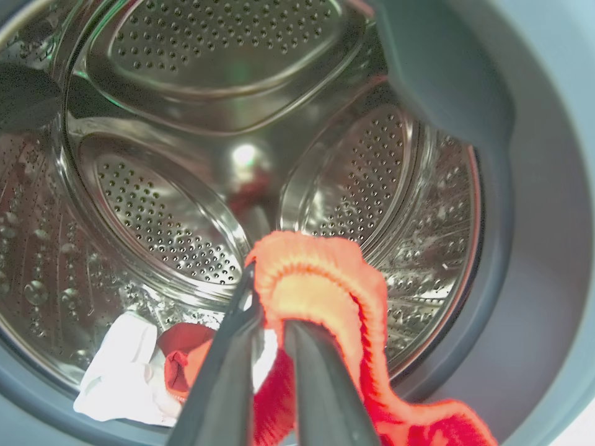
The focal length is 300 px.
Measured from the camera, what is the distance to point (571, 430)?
0.147 metres

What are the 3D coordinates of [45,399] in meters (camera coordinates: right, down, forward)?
(-0.177, 0.124, 0.191)

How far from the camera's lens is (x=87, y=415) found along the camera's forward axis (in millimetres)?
200

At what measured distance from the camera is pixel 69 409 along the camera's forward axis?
19.8 cm

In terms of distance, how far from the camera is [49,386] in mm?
199

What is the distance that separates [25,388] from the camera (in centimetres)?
18.7

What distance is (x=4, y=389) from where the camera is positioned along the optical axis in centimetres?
17.8

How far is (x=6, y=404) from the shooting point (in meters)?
0.173

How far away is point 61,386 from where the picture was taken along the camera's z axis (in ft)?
0.666

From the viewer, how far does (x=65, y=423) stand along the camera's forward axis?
0.191m
